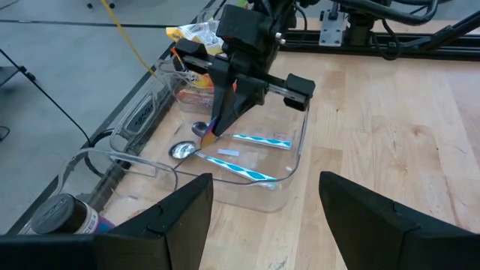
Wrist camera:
Compared with the fingertips, the slim utensil at 208,130 sits off to the side by 5.2 cm to the left.
The camera is separated from the slim utensil at 208,130 by 30.1 cm.
